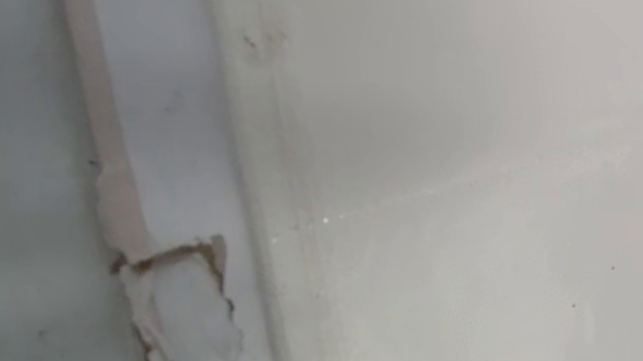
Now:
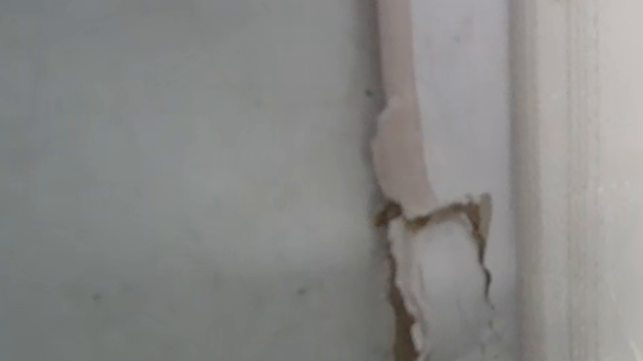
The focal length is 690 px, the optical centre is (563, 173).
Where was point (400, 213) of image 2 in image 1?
[125, 259]
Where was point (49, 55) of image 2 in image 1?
out of view
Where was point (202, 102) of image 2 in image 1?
out of view
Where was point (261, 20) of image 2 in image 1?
out of view
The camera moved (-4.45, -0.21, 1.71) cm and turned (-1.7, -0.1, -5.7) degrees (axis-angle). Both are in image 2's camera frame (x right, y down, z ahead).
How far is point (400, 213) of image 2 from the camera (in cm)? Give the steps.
Match in image 1: (125, 259)
Lens distortion: small
With the camera's turn undone = (125, 259) rotated by (1.7, 0.1, 5.7) degrees = (122, 195)
Parallax in x = 122 − 400 = -278 px
Pixels from centre = 122 − 563 = -441 px
Depth = (focal length × move right − pixels from centre × move ahead) / parallax = (690 × (-4.45) − (-441) × 1.71) / (-278) = (-3070.5 − (-754.11)) / (-278) = -2316.39 / (-278) = 8.3 cm
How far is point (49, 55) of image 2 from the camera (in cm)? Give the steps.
Match in image 1: out of view, so can't triangulate
Depth ≈ 6.1 cm
